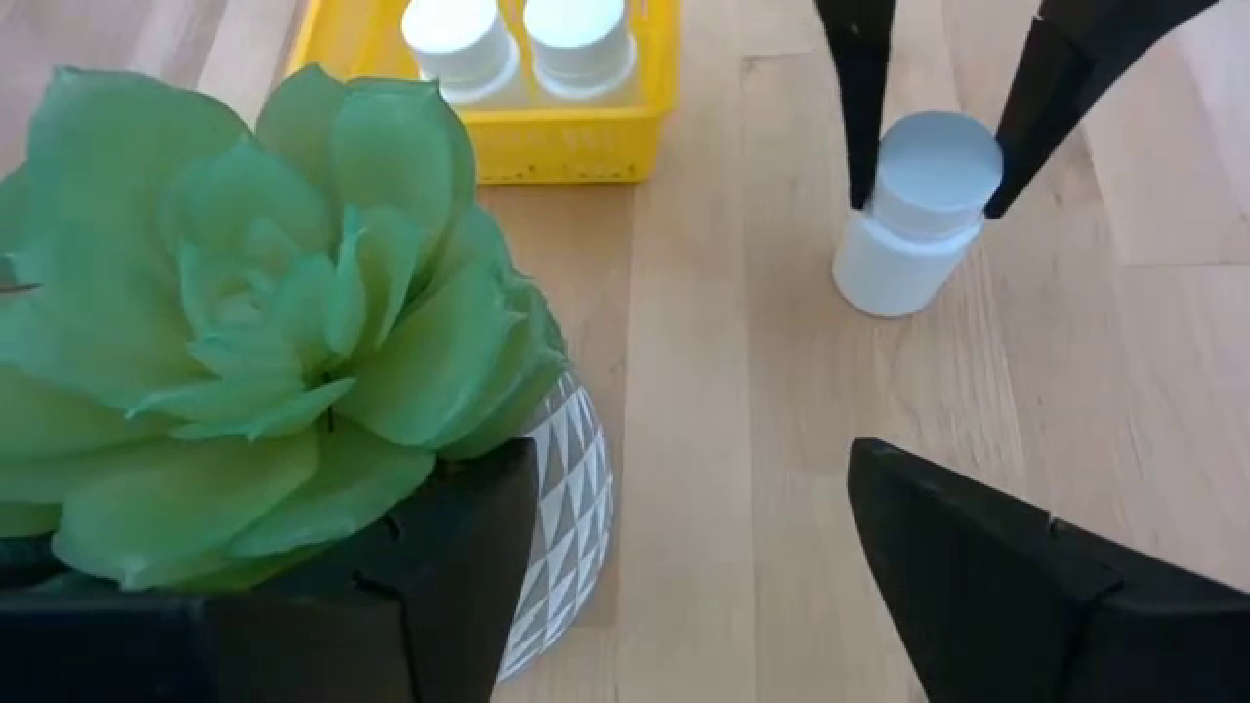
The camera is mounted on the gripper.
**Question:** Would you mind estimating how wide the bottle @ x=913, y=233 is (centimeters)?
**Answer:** Approximately 3.4 centimeters

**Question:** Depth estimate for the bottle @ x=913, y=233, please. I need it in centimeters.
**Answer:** Approximately 19.3 centimeters

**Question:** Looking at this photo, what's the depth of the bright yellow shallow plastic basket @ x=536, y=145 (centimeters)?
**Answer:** Approximately 24.5 centimeters

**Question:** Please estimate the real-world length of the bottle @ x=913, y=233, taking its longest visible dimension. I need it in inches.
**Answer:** Approximately 2.9 inches

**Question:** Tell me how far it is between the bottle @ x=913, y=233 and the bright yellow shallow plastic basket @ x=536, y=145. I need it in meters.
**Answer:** Approximately 0.140 meters

